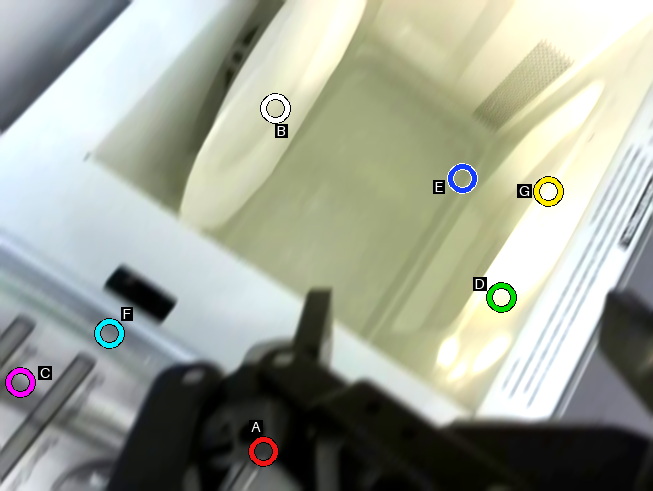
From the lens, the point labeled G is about 296 mm away.
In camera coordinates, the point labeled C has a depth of 158 mm.
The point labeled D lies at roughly 258 mm from the camera.
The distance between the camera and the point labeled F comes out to 165 mm.
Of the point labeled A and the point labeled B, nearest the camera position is the point labeled A.
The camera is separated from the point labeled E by 538 mm.
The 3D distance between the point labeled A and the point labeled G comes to 247 mm.
